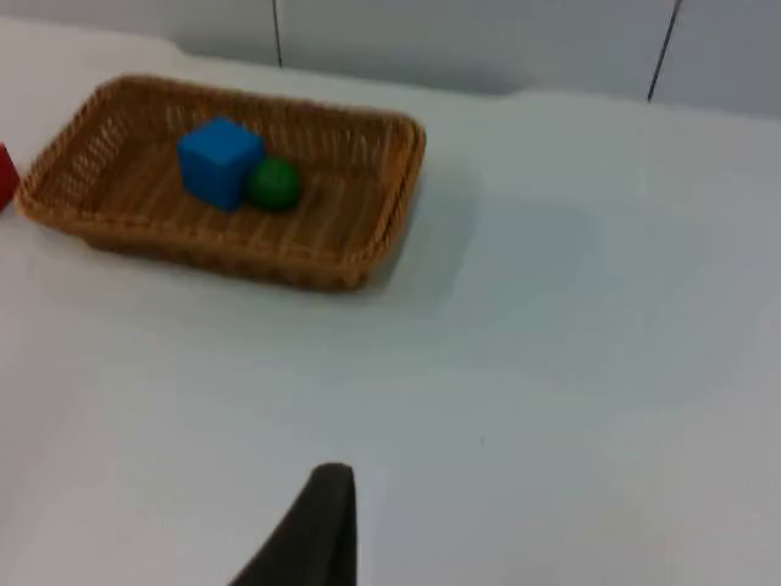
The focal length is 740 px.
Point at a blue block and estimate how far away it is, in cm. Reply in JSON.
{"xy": [217, 153], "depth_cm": 60.1}
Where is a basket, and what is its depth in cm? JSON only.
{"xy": [104, 186], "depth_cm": 64.9}
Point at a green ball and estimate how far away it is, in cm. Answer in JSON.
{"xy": [272, 188], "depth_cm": 60.9}
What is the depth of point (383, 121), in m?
0.637
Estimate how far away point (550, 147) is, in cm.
72.8
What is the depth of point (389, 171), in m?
0.651
